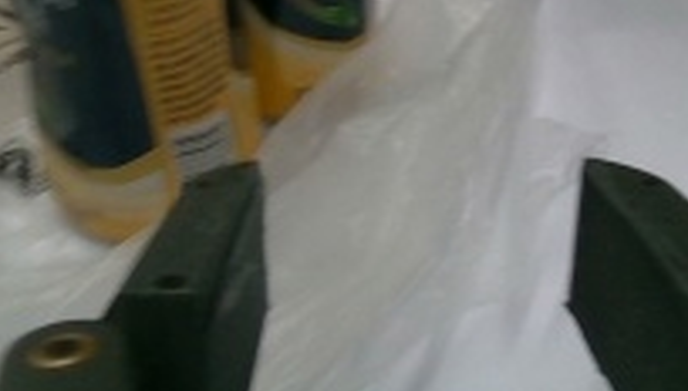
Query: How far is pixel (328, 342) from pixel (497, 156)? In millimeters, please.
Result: About 88 millimetres.
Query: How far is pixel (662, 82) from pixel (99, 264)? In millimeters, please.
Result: About 207 millimetres.
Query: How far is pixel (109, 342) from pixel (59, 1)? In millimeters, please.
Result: About 100 millimetres.
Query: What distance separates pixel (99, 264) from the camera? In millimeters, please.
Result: Looks like 195 millimetres.
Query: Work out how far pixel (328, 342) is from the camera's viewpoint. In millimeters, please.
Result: 189 millimetres.
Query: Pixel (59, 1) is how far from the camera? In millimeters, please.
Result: 146 millimetres from the camera.
